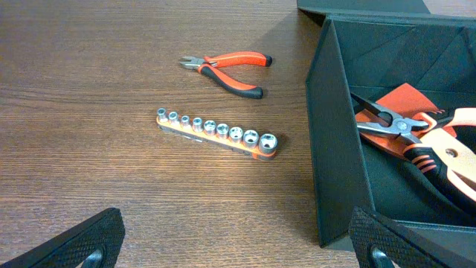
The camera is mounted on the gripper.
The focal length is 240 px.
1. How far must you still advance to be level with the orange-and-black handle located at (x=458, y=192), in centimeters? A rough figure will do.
The orange-and-black handle located at (x=458, y=192) lies ahead of the gripper tips, along the gripper axis, by 8 centimeters.
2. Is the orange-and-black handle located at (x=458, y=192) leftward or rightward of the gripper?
Measured against the claw, the orange-and-black handle located at (x=458, y=192) lies right.
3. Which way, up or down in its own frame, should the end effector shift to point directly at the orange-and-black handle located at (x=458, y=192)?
In gripper coordinates, the vertical direction toward the orange-and-black handle located at (x=458, y=192) is down.
